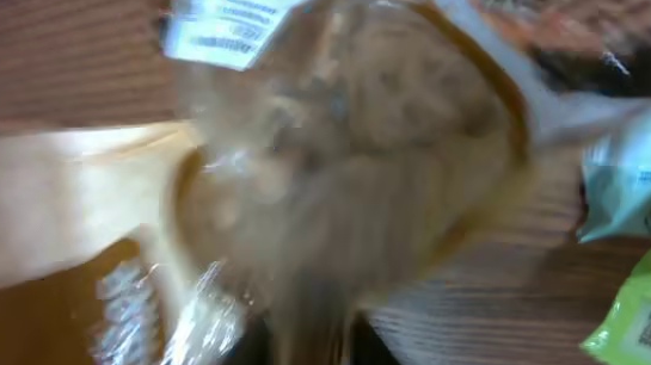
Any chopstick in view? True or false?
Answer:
false
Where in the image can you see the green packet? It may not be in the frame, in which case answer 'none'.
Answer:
column 646, row 321
